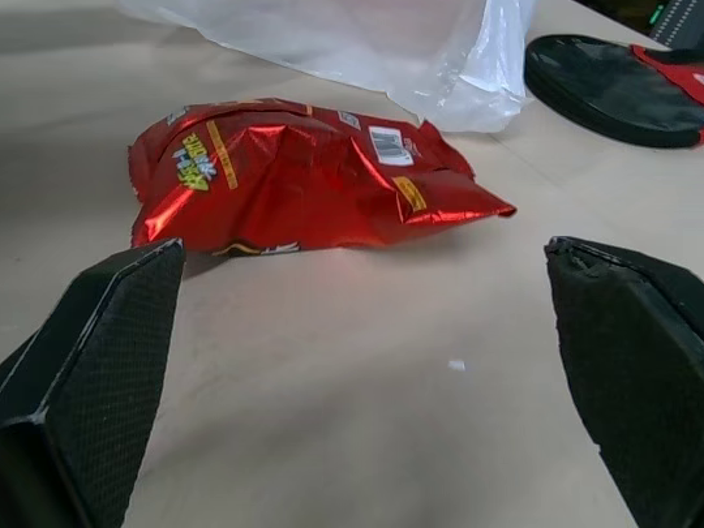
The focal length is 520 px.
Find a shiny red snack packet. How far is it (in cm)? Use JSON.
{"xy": [253, 176], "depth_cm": 23.2}
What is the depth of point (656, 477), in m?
0.067
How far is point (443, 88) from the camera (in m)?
0.364
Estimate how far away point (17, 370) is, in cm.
6.0
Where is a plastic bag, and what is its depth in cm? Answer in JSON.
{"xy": [357, 31], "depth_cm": 39.5}
